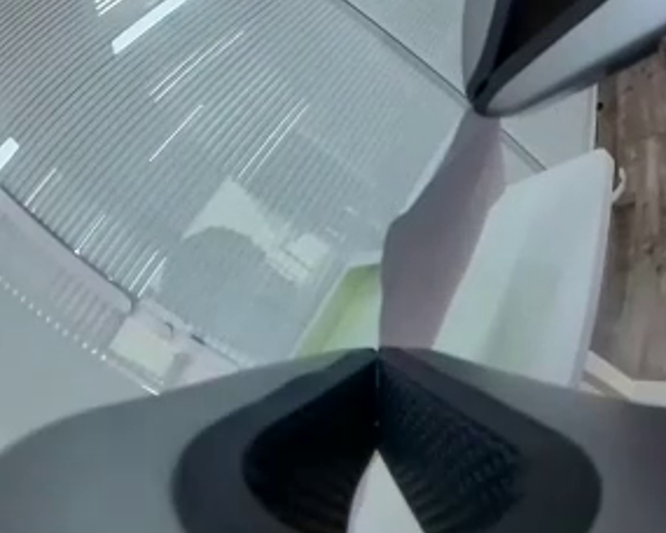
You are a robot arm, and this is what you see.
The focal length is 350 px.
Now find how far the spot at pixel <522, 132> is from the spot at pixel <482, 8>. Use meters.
~1.076 m
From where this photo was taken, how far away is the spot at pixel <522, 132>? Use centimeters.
~98.5 cm
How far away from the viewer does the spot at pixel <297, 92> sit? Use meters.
~0.753 m
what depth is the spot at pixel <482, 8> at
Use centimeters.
~11.7 cm
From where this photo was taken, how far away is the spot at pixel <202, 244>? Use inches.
~26.5 in
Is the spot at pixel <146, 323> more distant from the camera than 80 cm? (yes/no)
No
